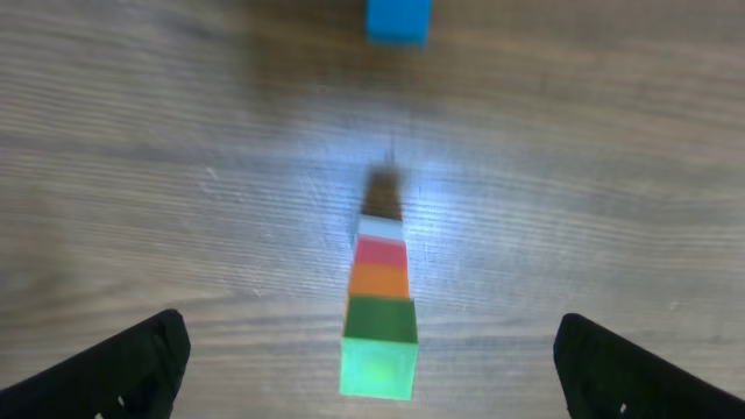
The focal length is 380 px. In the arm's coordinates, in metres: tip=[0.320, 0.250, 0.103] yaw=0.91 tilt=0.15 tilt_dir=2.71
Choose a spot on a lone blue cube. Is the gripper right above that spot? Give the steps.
Lone blue cube: at (397, 19)
Where the gripper would land: (382, 193)
Gap right in the picture: about 0.005 m
Gap up in the picture: about 0.085 m
Picture right, in the arm's axes = (cos(yaw), sin(yaw)) = (cos(0.91), sin(0.91)) = (0.614, 0.790)
Picture up, in the arm's axes = (-sin(yaw), cos(yaw)) = (-0.790, 0.614)
Move = gap right * picture right + gap up * picture up = 0.005 * (0.614, 0.790) + 0.085 * (-0.790, 0.614) = (-0.064, 0.056) m
Goal = tip + move = (0.320, 0.250) + (-0.064, 0.056) = (0.256, 0.306) m
Distance to move = sqrt((-0.064)^2 + 0.056^2) = 0.085 m
Lined up (within 0.02 m)? 0.085 >= 0.02, so no
